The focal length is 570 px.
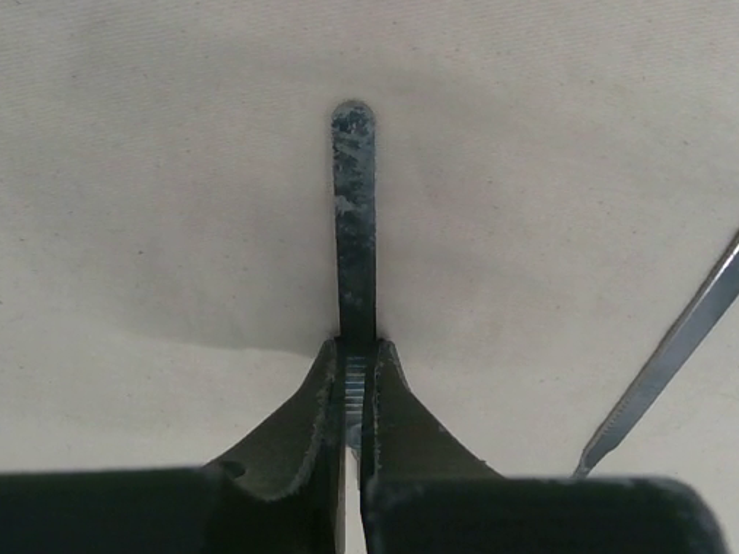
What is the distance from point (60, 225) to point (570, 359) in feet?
0.43

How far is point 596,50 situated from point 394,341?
0.08 meters

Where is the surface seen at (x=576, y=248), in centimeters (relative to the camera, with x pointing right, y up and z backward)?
(4.9, 0.7, -13.3)

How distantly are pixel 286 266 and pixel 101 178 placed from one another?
0.142 ft

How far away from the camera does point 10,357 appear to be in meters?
0.15

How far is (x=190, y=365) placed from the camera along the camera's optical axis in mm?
153

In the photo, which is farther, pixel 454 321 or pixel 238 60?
pixel 454 321

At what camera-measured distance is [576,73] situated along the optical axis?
4.24 inches

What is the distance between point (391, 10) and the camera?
0.10 metres

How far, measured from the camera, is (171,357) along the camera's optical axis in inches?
5.95

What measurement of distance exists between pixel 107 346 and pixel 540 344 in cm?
11.3

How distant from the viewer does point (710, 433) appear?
180mm

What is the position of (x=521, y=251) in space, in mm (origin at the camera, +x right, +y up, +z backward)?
(36, 6, -133)

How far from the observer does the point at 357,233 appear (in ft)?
0.42

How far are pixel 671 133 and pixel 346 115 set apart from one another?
69mm

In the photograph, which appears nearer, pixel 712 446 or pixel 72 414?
pixel 72 414

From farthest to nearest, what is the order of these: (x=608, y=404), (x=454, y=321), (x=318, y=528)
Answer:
1. (x=608, y=404)
2. (x=454, y=321)
3. (x=318, y=528)

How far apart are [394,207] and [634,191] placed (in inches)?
2.14

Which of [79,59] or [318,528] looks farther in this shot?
[79,59]

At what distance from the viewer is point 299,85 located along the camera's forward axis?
10.8 cm

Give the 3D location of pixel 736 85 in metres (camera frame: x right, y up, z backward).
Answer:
(0.074, 0.039, -0.109)

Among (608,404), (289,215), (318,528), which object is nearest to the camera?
(318,528)

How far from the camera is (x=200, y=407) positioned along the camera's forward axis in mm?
163
